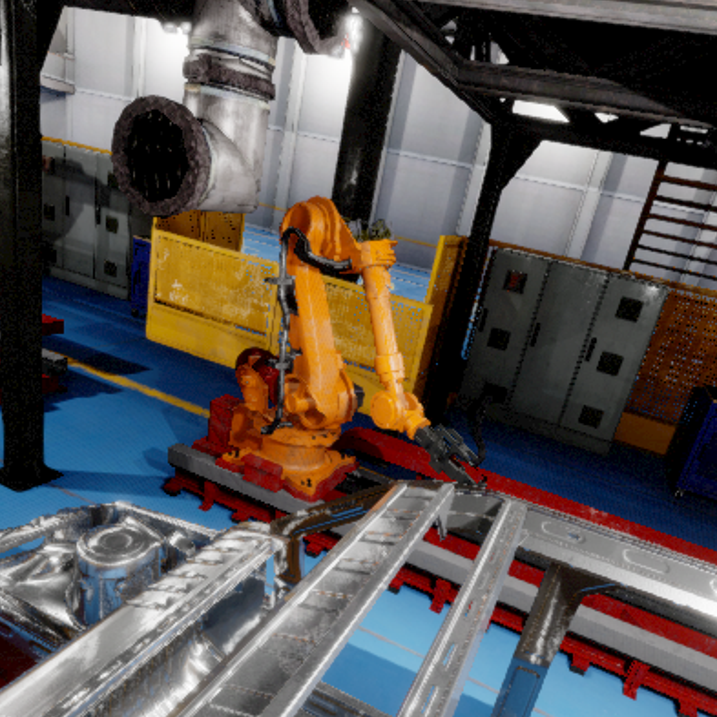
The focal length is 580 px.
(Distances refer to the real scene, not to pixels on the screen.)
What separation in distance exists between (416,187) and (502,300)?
1656 centimetres

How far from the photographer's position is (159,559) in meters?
2.35

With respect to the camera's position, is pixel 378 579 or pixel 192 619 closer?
pixel 378 579

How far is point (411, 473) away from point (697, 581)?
452 centimetres

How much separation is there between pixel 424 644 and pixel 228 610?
163 cm

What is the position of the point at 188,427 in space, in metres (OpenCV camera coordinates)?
(-1.69, 0.72, 5.90)

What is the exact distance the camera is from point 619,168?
20116 mm

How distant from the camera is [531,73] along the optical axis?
450 centimetres

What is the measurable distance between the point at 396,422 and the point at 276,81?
24.3 metres

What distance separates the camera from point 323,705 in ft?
7.47

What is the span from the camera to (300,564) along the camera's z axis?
84.3 inches

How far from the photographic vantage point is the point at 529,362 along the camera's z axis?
297 inches

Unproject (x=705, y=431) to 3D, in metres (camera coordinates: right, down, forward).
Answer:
(3.83, 0.82, 6.22)

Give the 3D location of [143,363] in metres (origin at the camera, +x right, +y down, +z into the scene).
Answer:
(-2.66, 0.11, 7.42)

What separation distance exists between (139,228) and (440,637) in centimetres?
1021

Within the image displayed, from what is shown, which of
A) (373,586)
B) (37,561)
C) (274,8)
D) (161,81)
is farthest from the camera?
(161,81)

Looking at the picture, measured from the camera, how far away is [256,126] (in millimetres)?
3606

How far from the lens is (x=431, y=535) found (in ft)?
14.5

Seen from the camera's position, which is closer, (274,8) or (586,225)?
(274,8)

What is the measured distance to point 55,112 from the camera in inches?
1188

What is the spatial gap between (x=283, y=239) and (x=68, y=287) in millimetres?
7947

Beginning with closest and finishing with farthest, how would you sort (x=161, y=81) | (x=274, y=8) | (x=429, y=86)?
(x=274, y=8), (x=429, y=86), (x=161, y=81)

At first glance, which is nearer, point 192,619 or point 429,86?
point 192,619
